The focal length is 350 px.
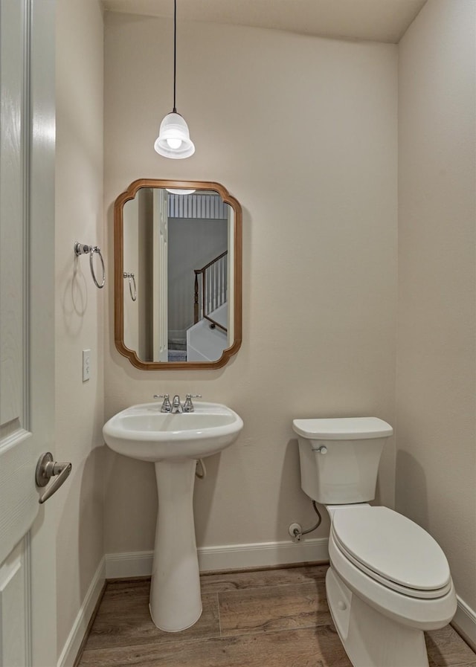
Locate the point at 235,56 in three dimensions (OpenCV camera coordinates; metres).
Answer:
(-0.01, -1.38, 1.77)

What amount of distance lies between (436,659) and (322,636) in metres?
0.41

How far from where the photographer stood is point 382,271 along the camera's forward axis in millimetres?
1902

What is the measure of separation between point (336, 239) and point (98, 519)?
1.80 m

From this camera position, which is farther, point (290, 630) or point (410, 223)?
point (410, 223)

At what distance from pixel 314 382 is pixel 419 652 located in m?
1.07

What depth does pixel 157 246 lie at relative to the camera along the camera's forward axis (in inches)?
68.9

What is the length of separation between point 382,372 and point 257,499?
94 cm

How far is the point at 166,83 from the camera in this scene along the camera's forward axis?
1730 mm

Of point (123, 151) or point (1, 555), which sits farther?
point (123, 151)

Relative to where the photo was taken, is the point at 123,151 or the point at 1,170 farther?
the point at 123,151

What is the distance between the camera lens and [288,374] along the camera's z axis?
6.03ft

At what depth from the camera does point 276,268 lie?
181cm

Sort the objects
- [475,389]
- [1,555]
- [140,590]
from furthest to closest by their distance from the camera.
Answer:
[140,590] > [475,389] > [1,555]

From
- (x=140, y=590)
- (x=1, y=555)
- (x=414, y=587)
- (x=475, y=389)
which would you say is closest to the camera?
(x=1, y=555)

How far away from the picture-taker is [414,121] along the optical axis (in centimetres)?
177

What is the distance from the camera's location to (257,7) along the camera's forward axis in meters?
1.66

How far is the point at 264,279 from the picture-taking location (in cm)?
181

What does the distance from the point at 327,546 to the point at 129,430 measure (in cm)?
129

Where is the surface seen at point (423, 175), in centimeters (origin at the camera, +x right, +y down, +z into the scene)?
(90, -77, 171)

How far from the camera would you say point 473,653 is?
53.0 inches

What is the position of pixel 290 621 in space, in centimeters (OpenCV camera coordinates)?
(22, 121, 149)

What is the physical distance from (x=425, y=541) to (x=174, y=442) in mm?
969
